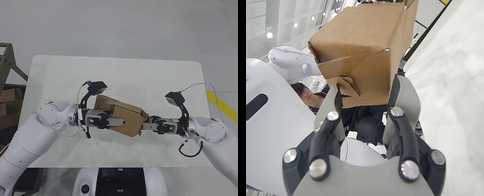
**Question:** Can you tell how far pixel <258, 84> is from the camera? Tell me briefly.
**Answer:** Somewhere near 26.4 cm.

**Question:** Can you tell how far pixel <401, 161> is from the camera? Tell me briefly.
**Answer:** Somewhere near 6.5 cm.

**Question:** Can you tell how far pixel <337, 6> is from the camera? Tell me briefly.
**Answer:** Somewhere near 583.0 cm.

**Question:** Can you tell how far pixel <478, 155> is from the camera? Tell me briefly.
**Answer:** Somewhere near 23.1 cm.

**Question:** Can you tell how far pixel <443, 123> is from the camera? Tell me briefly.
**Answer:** Somewhere near 33.2 cm.

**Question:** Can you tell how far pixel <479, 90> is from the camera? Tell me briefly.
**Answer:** Somewhere near 26.3 cm.

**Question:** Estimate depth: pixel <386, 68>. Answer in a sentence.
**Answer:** It's roughly 11.0 cm from the lens.

